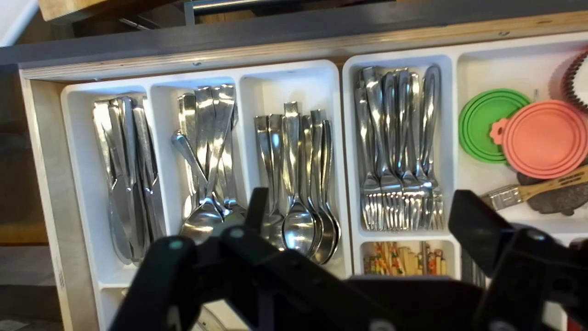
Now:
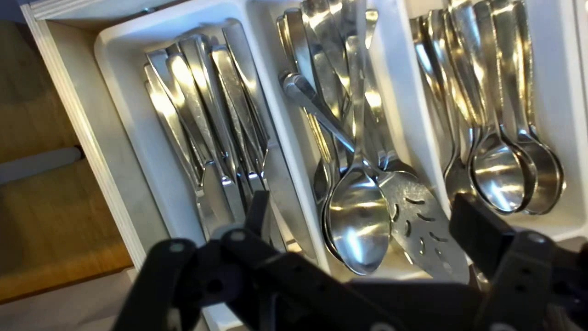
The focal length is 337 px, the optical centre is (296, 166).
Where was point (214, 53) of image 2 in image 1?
[134, 110]
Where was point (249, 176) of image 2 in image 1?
[144, 190]
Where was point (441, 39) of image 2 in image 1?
[277, 133]
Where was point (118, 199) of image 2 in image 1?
[45, 186]
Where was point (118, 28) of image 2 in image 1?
[77, 86]
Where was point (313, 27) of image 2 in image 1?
[201, 107]
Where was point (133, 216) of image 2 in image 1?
[53, 198]
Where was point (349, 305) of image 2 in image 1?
on the gripper
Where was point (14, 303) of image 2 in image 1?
[8, 246]
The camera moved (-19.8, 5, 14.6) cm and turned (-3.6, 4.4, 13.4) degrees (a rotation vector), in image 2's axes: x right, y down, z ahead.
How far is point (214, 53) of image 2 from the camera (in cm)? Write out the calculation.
Match in image 1: (134, 110)
Lens distortion: small
Without the rotation = (134, 110) rotated by (3.6, -4.4, -13.4) degrees = (88, 130)
Disparity in x = 88 - 214 = -126 px
Pixels from centre = 88 - 296 = -208 px
Depth = (focal length * move right - pixels from centre * move ahead) / disparity = (337 * (-19.8) - (-208) * 14.6) / (-126) = (-6672.6 - (-3036.8)) / (-126) = -3635.8 / (-126) = 28.9 cm
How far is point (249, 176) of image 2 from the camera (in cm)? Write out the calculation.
Match in image 1: (144, 190)
Lens distortion: small
Without the rotation = (144, 190) rotated by (3.6, -4.4, -13.4) degrees = (121, 208)
Disparity in x = 121 - 249 = -128 px
Pixels from centre = 121 - 296 = -175 px
Depth = (focal length * move right - pixels from centre * move ahead) / disparity = (337 * (-19.8) - (-175) * 14.6) / (-128) = (-6672.6 - (-2555)) / (-128) = -4117.6 / (-128) = 32.2 cm
